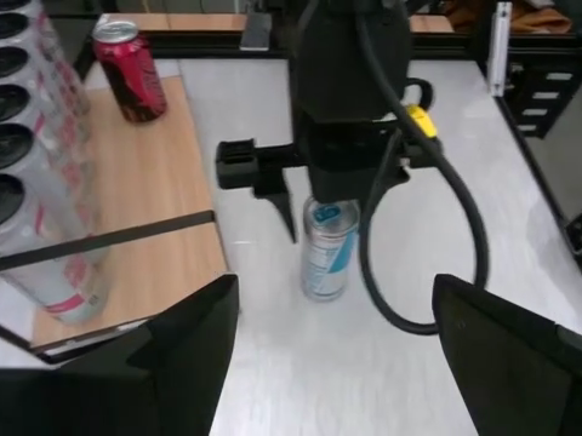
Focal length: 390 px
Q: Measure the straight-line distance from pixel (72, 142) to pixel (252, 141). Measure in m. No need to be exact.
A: Close to 0.26 metres.
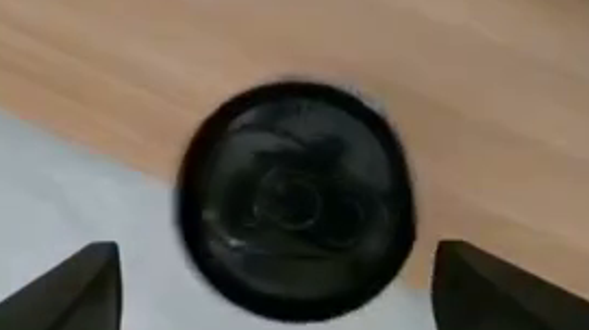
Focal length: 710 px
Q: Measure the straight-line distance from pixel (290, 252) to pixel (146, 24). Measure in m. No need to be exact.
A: Close to 0.19 metres.
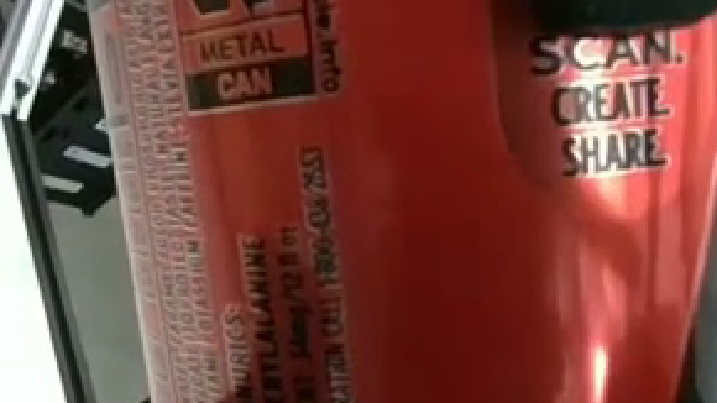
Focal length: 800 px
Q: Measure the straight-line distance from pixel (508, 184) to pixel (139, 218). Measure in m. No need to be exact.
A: Close to 0.03 metres.
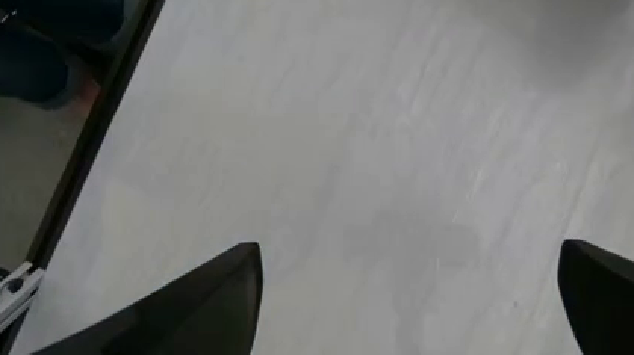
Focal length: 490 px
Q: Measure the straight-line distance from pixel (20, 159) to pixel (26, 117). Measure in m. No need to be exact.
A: Close to 0.10 metres.
